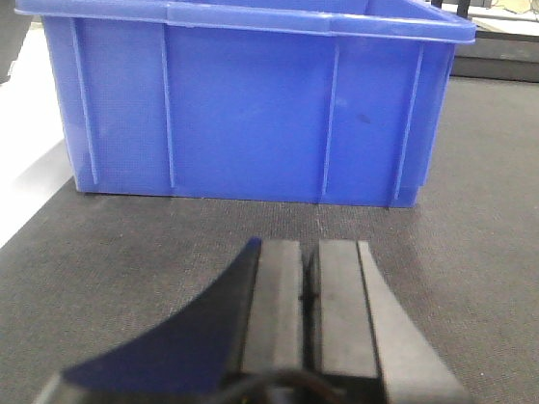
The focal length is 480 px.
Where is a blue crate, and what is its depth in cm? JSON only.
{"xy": [251, 94], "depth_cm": 39.0}
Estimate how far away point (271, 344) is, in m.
0.074
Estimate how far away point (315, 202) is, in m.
0.440
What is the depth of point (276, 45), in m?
0.371
